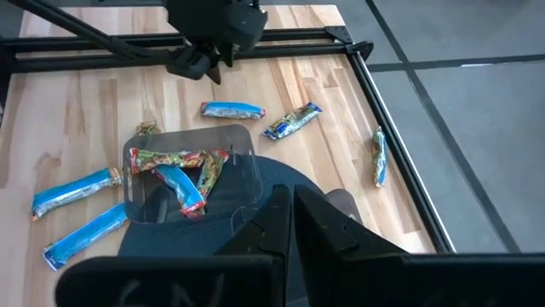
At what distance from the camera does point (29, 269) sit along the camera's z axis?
1.295ft

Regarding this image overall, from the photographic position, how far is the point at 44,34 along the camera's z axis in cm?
57.6

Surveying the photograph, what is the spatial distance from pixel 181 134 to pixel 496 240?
1792mm

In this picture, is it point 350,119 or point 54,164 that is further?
point 350,119

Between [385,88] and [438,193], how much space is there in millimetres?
755

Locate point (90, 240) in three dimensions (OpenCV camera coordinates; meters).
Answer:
(-0.268, 0.132, 0.409)

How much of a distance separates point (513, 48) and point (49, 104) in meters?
3.181

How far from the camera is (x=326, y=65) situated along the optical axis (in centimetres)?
68.0

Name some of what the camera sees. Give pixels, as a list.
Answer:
- clear bin (239, 182)

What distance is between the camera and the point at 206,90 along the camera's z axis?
586 millimetres

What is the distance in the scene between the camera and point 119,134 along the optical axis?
1.673 ft

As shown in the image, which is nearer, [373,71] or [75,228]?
[75,228]

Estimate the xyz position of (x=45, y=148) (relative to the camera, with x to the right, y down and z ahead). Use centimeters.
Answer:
(-38.9, -0.5, 47.5)

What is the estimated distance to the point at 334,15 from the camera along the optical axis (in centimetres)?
76.4

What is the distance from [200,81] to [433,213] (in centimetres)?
53.8

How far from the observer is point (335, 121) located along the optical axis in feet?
1.984

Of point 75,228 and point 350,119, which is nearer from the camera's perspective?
point 75,228

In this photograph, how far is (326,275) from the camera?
6.8cm
